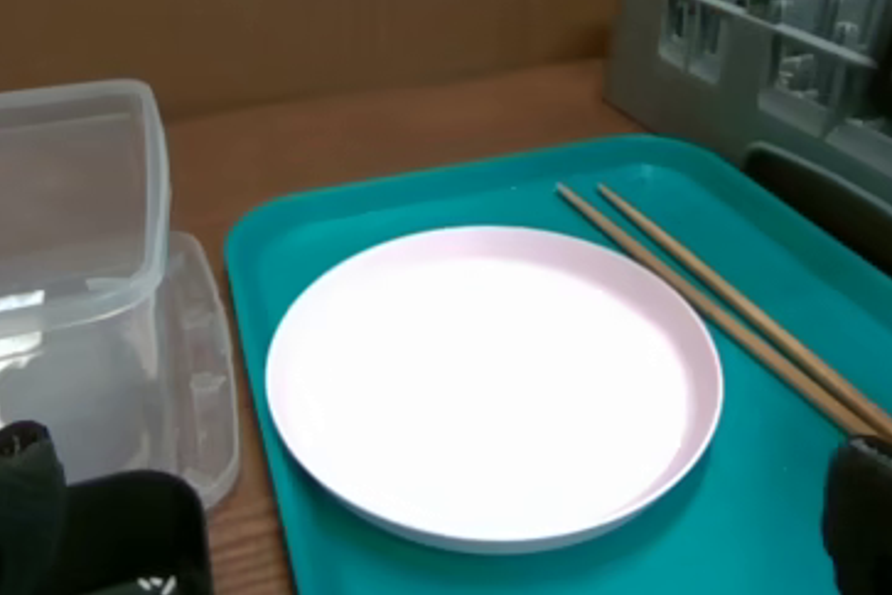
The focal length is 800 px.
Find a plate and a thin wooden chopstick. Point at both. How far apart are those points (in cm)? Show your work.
Plate: pixel (497, 370), depth ≈ 35.0 cm
Thin wooden chopstick: pixel (802, 355), depth ≈ 35.4 cm
Difference across the image ≈ 13.6 cm
Depth difference = 35.4 − 35.0 = 0.4 cm
Total distance = √(difference across the image² + depth difference²) = √(13.6² + 0.4²) = 13.6 cm
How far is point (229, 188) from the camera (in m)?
0.50
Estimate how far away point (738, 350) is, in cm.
36.3
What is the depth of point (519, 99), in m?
0.62
